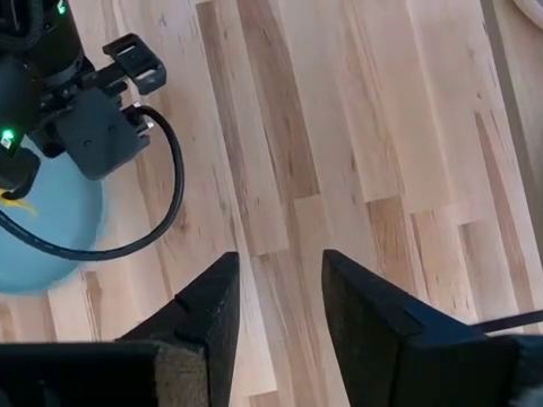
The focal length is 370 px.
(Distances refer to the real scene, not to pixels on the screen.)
Question: Point 315,328 is how far from point 515,213? No need to be exact.
Answer: 10 in.

Question: What distance separates point 384,109 from the camera? No need to be exact.
Answer: 16 in.

Question: Distance from point 169,193 to point 384,109? No need to be exact.
Answer: 10 in.

Question: Guess how far point 515,213 is from the lens. No need to be exact.
Answer: 16 in.

Question: What depth does the camera see point 315,328 at? No need to be exact.
Answer: 16 in.

Question: How far into the scene is point 169,193, counting from the camera? No need to be exact.
Answer: 15 in.

Question: Quick sanity check: point 532,269 more than 10 in out from the camera?
Answer: Yes.

Question: Camera distance of point 433,81? No need to be exact.
Answer: 16 in.

